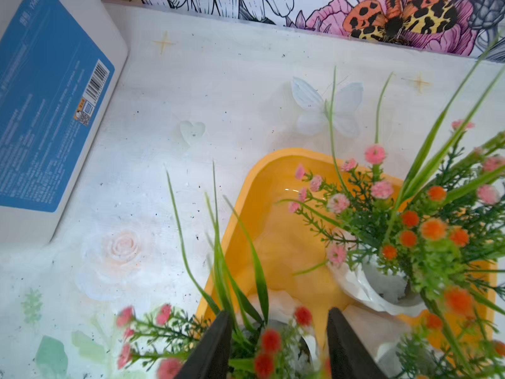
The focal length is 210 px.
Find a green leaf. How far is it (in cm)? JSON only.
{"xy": [92, 351], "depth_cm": 23.6}
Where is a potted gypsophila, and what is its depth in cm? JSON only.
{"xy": [477, 215], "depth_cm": 13.0}
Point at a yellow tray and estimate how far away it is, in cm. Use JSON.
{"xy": [289, 248], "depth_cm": 26.3}
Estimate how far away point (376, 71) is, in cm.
32.1
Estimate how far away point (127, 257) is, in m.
0.255
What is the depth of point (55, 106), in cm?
22.1
